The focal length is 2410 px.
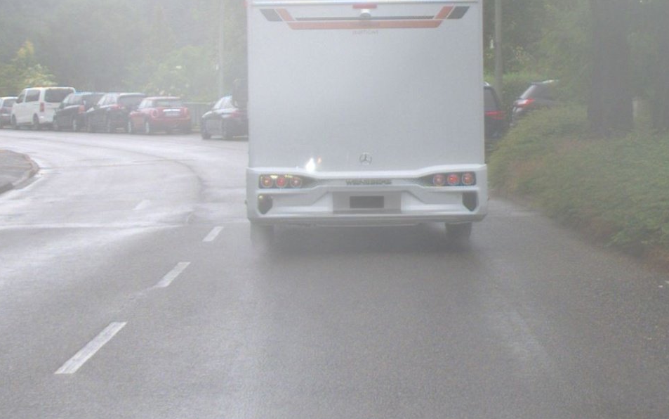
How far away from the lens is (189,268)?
811 inches

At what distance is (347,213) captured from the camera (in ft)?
71.4

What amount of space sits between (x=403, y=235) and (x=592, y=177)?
5.35 metres

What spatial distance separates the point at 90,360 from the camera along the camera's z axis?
44.6 feet

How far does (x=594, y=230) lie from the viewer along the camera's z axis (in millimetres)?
25023

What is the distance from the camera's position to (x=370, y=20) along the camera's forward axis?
21.8 m

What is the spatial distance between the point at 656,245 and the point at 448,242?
1893 millimetres

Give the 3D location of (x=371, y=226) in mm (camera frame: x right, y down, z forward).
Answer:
(333, 157, 21854)

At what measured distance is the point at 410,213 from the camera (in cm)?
2176

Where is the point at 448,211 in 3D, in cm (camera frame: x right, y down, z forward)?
(103, 2, 2178)

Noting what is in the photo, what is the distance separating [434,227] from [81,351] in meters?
8.28

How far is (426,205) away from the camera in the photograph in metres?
21.8

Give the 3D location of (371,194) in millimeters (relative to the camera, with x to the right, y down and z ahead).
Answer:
(330, -134, 21703)

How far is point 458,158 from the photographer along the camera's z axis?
21.8 metres

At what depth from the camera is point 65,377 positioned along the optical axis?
12.9 metres
